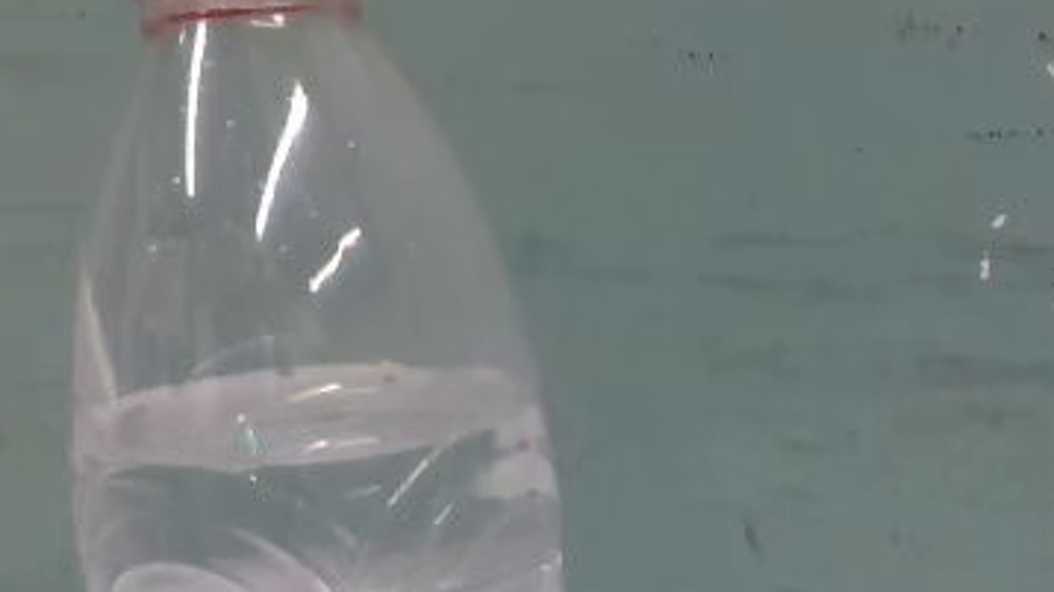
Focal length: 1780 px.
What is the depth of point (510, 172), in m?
0.552
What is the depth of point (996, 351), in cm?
50.1
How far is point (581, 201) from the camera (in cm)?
54.4
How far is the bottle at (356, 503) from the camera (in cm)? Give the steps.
Physical size ≈ 6.1 cm
Opposite edges: (81, 536), (551, 480)
Size in pixels = √((551 - 81)² + (536 - 480)²) = 473 px
Depth = focal length × physical size / size in pixels = 1780 × 6.1 / 473 = 23.0 cm
